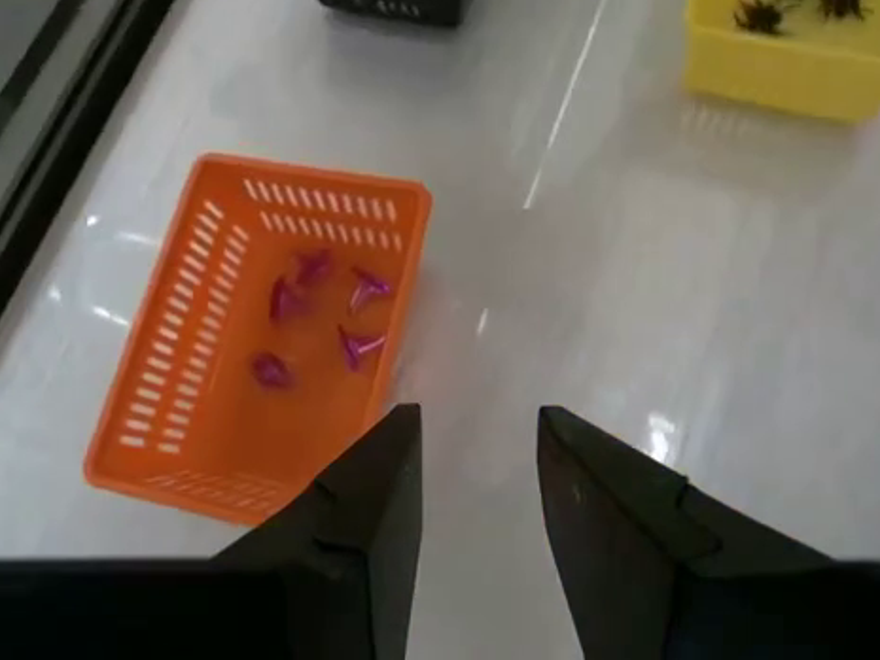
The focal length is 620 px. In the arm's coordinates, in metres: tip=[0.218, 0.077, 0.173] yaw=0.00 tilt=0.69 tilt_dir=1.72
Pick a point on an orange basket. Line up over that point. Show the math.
Orange basket: at (216, 443)
Going straight down, the gripper lands at: (498, 497)
Offset right in the picture ~ -0.135 m
Offset up in the picture ~ 0.026 m
Picture right, in the arm's axes = (cos(yaw), sin(yaw)) = (cos(0.00), sin(0.00)) = (1.000, 0.000)
Picture up, in the arm's axes = (-sin(yaw), cos(yaw)) = (0.000, 1.000)
Move = offset right * picture right + offset up * picture up = -0.135 * (1.000, 0.000) + 0.026 * (0.000, 1.000) = (-0.135, 0.026) m
New position = tip + move = (0.218, 0.077) + (-0.135, 0.026) = (0.083, 0.103) m
Distance to move = sqrt((-0.135)**2 + 0.026**2) = 0.137 m
Lined up already (within 0.02 m)? 0.137 >= 0.02, so no
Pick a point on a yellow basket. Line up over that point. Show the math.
Yellow basket: at (833, 70)
Going straight down, the gripper lands at: (498, 497)
Offset right in the picture ~ 0.156 m
Offset up in the picture ~ 0.176 m
Picture right, in the arm's axes = (cos(yaw), sin(yaw)) = (cos(0.00), sin(0.00)) = (1.000, 0.000)
Picture up, in the arm's axes = (-sin(yaw), cos(yaw)) = (0.000, 1.000)
Move = offset right * picture right + offset up * picture up = 0.156 * (1.000, 0.000) + 0.176 * (0.000, 1.000) = (0.156, 0.176) m
New position = tip + move = (0.218, 0.077) + (0.156, 0.176) = (0.374, 0.253) m
Distance to move = sqrt(0.156**2 + 0.176**2) = 0.235 m
Lined up already (within 0.02 m)? 0.235 >= 0.02, so no
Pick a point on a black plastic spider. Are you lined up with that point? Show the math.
Black plastic spider: at (846, 8)
Going straight down, the gripper lands at: (498, 497)
Offset right in the picture ~ 0.195 m
Offset up in the picture ~ 0.247 m
Picture right, in the arm's axes = (cos(yaw), sin(yaw)) = (cos(0.00), sin(0.00)) = (1.000, 0.000)
Picture up, in the arm's axes = (-sin(yaw), cos(yaw)) = (0.000, 1.000)
Move = offset right * picture right + offset up * picture up = 0.195 * (1.000, 0.000) + 0.247 * (0.000, 1.000) = (0.195, 0.247) m
New position = tip + move = (0.218, 0.077) + (0.195, 0.247) = (0.413, 0.324) m
Distance to move = sqrt(0.195**2 + 0.247**2) = 0.315 m
Lined up (within 0.02 m)? 0.315 >= 0.02, so no
